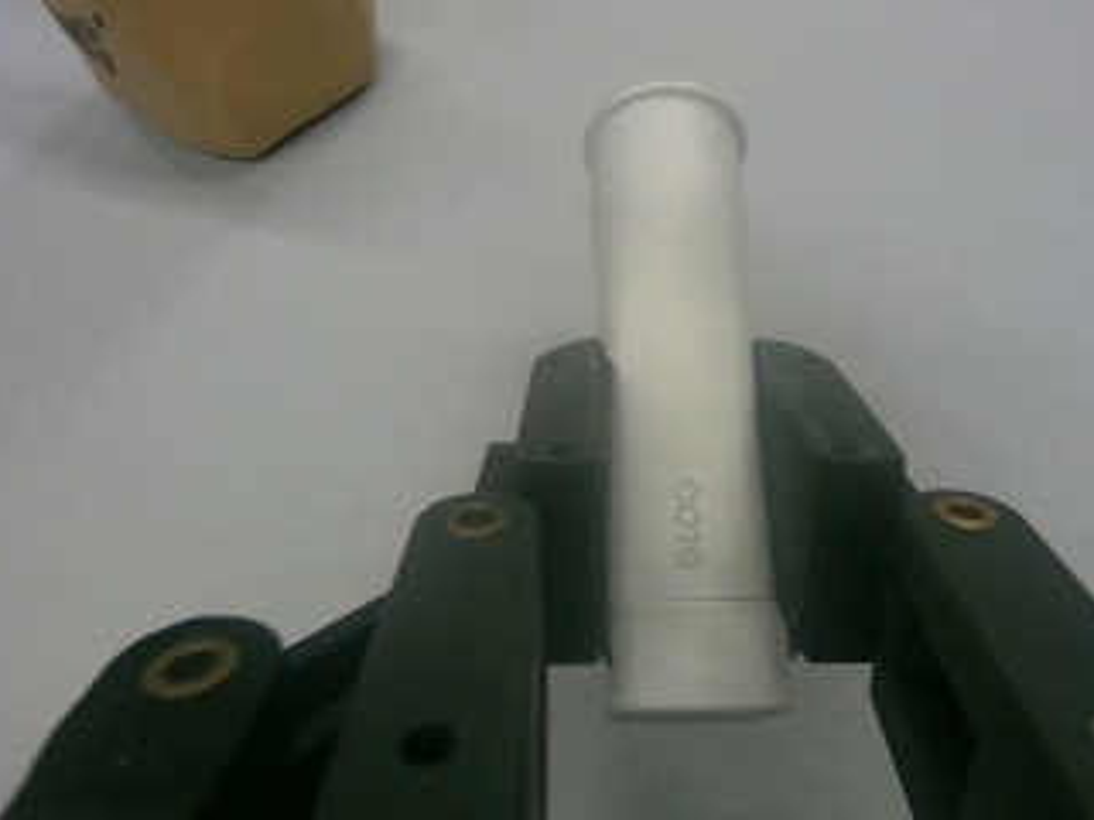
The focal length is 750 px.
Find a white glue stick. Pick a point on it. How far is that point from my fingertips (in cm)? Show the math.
Where the fingertips would meet: at (683, 453), depth ~ 11.2 cm
White glue stick: at (678, 411), depth ~ 8.2 cm
Ahead = object depth - fingertip depth = 8.2 - 11.2 = -3.0 cm
Right of the fingertips ~ -0.3 cm
Down from the fingertips ~ -0.6 cm
Distance = sqrt(ahead**2 + right**2 + down**2) = sqrt((-3.0)**2 + (-0.3)**2 + (-0.6)**2) = 3.1 cm
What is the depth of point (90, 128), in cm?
21.1
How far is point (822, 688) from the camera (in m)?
0.117
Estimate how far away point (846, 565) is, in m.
0.071
